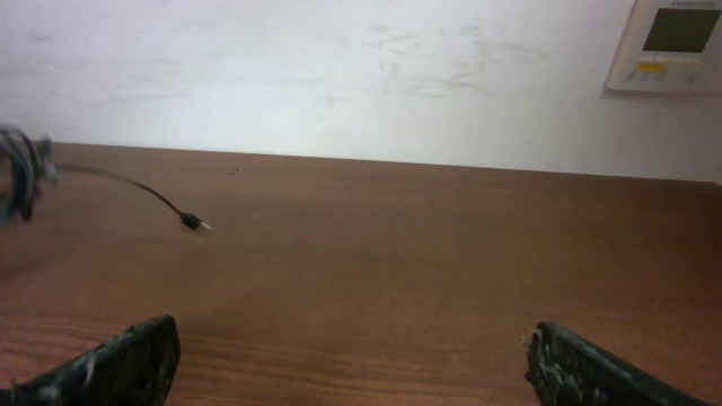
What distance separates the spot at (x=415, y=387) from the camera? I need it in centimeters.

26.6 cm

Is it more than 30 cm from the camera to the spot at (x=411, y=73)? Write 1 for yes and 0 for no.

1

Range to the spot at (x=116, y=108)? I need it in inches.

24.1 in

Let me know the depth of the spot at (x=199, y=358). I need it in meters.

0.279 m

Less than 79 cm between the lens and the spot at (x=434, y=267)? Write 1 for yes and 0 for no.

1

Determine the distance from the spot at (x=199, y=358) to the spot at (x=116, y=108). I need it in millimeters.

519 mm

